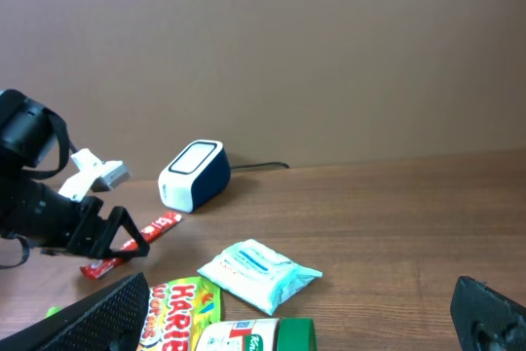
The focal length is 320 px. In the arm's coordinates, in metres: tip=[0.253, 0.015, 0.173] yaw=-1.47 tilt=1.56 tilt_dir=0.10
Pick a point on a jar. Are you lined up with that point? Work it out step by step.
Jar: at (271, 334)
Going straight down, the gripper lands: below the picture
Error right in the picture ~ -0.038 m
Error up in the picture ~ 0.081 m
Picture right, in the arm's axes = (cos(yaw), sin(yaw)) = (cos(-1.47), sin(-1.47)) = (0.101, -0.995)
Picture up, in the arm's axes = (-sin(yaw), cos(yaw)) = (0.995, 0.101)
Move = error right * picture right + error up * picture up = -0.038 * (0.101, -0.995) + 0.081 * (0.995, 0.101) = (0.077, 0.046) m
Goal = tip + move = (0.253, 0.015) + (0.077, 0.046) = (0.330, 0.061) m
Length of the move = sqrt(0.077**2 + 0.046**2) = 0.090 m
Lined up (within 0.02 m)? 0.090 >= 0.02, so no
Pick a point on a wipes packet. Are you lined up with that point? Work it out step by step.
Wipes packet: at (254, 272)
Going straight down, the gripper lands: below the picture
Error right in the picture ~ -0.075 m
Error up in the picture ~ 0.195 m
Picture right, in the arm's axes = (cos(yaw), sin(yaw)) = (cos(-1.47), sin(-1.47)) = (0.101, -0.995)
Picture up, in the arm's axes = (-sin(yaw), cos(yaw)) = (0.995, 0.101)
Move = error right * picture right + error up * picture up = -0.075 * (0.101, -0.995) + 0.195 * (0.995, 0.101) = (0.186, 0.094) m
Goal = tip + move = (0.253, 0.015) + (0.186, 0.094) = (0.439, 0.109) m
Length of the move = sqrt(0.186**2 + 0.094**2) = 0.208 m
Lined up (within 0.02 m)? 0.208 >= 0.02, so no
